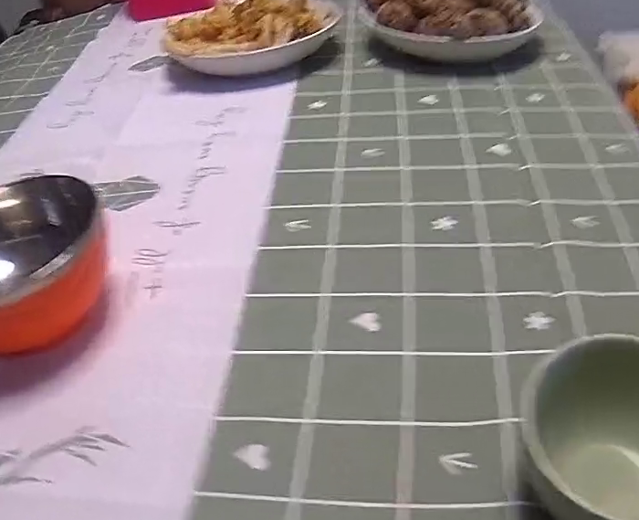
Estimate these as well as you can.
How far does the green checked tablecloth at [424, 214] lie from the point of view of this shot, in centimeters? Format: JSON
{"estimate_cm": 45.7}

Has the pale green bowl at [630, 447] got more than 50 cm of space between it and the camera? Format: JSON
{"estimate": false}

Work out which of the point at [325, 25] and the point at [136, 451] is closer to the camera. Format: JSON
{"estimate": "point at [136, 451]"}

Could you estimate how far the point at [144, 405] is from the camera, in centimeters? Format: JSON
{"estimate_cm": 34.6}

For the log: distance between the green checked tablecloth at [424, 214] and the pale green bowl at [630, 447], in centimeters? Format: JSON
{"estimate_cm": 21.4}

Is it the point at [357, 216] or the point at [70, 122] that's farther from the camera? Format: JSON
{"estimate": "point at [70, 122]"}

